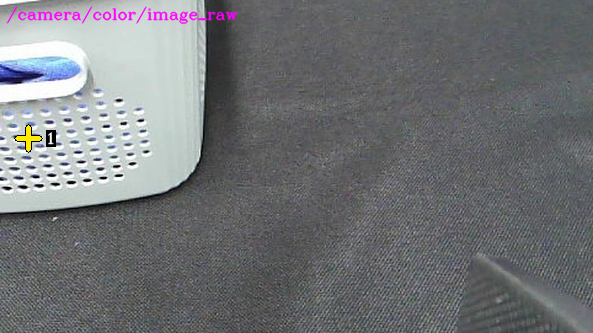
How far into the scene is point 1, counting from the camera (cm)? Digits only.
35.7
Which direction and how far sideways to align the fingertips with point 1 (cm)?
left: 11.0
